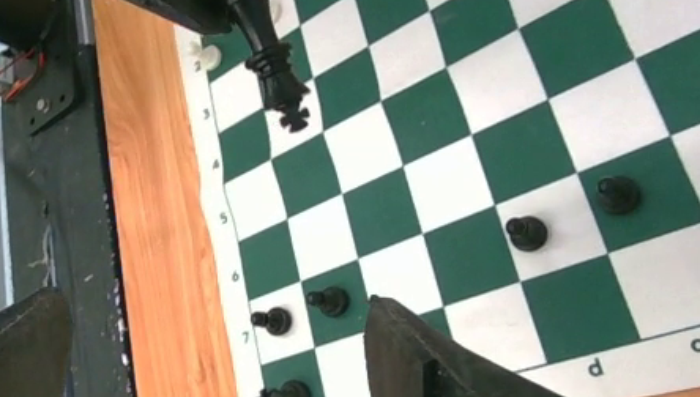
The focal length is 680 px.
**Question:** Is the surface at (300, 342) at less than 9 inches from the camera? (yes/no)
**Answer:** no

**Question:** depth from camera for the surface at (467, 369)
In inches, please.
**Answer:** approximately 3.9 inches

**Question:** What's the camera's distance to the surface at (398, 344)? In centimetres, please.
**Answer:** approximately 11.8 centimetres

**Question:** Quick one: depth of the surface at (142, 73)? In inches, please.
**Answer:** approximately 18.7 inches

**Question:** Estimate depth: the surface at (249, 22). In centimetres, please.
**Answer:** approximately 17.2 centimetres

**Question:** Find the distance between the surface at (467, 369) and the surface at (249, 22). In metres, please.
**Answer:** approximately 0.108 metres

